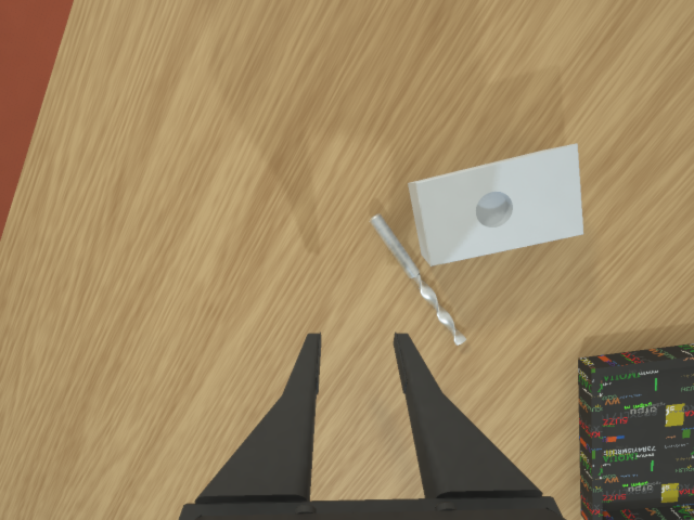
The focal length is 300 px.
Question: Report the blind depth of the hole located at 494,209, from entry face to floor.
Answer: Roughly 5 mm

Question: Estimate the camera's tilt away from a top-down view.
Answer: Roughly 14 deg

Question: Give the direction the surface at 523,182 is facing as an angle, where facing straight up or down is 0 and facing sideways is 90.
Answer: Roughly 0 deg

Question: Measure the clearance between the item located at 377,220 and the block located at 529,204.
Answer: Roughly 5 mm

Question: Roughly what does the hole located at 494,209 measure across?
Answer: Roughly 15 mm

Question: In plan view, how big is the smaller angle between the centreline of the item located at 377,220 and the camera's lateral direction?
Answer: Roughly 54 deg

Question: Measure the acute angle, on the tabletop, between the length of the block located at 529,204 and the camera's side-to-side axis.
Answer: Roughly 14 deg

